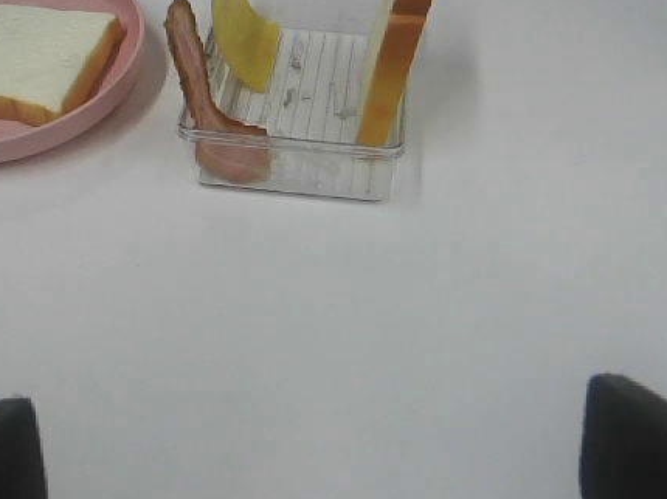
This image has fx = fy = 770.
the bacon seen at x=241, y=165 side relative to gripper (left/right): left
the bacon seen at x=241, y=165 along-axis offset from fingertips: 350 millimetres
